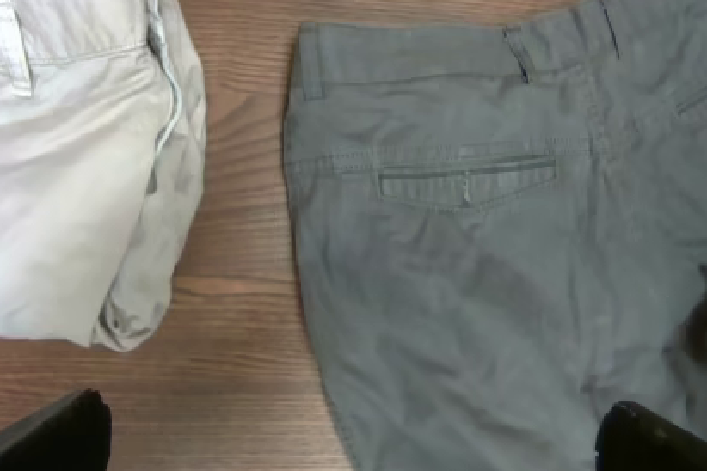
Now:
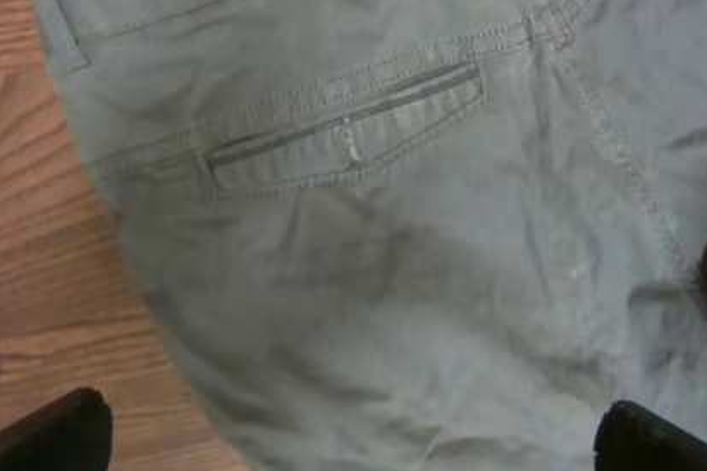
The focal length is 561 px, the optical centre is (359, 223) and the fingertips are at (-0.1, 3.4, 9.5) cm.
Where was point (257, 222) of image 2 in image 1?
[401, 222]
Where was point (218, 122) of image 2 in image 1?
[391, 151]
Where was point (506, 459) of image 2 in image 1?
[536, 447]
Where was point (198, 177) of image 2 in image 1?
[371, 183]
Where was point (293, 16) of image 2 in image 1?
[452, 99]
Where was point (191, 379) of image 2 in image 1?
[315, 334]
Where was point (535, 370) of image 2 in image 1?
[563, 383]
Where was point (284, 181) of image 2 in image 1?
[421, 202]
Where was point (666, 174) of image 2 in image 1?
[669, 261]
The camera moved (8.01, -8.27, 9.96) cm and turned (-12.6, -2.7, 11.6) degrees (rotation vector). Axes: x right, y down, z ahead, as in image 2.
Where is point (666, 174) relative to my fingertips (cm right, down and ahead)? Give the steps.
In image 1: (669, 261)
Lens distortion: small
Corrected for the turn = (669, 261) rotated by (12.6, 2.7, -11.6) degrees = (700, 67)
Parallax in y = 67 - 174 = -107 px
Pixels from centre = 67 - 223 = -156 px
Depth = (focal length · move down - pixels from centre · move ahead) / parallax = (561 · (-8.27) - (-156) · 9.96) / (-107) = (-4639.47 - (-1553.76)) / (-107) = -3085.71 / (-107) = 28.8 cm
Right of the camera ≈ 15.9 cm
Down from the camera ≈ -2.5 cm
Offset = (right, down, depth) - fingertips = (15.9, -2.5, 28.8) - (-0.1, 3.4, 9.5) = (16.0, -5.9, 19.3) cm
Between the fingers? no
